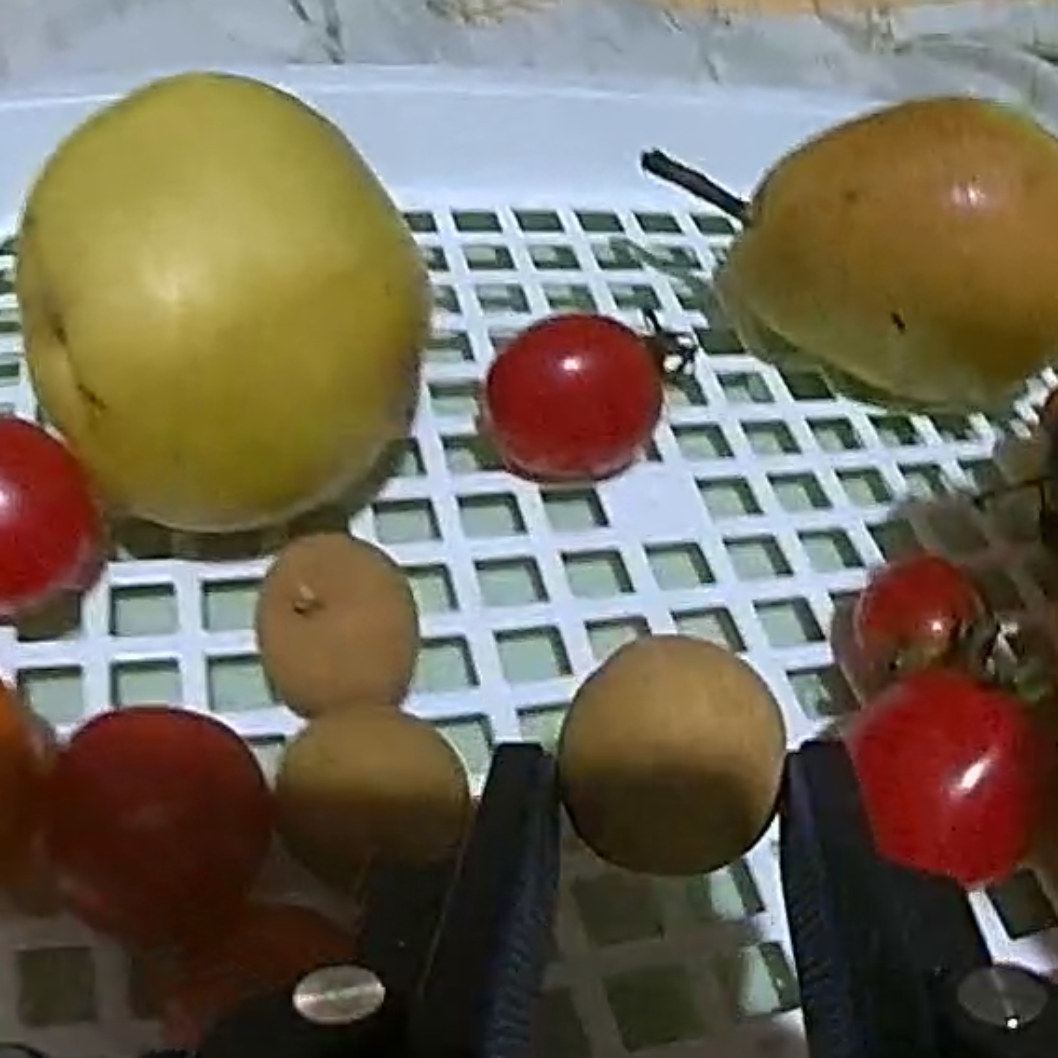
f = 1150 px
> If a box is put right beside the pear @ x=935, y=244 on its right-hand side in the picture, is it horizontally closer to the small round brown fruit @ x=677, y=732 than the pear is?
No.
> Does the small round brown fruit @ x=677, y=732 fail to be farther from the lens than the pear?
Yes.
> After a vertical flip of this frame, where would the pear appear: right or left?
Right.
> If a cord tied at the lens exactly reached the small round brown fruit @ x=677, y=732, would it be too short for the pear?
Yes.
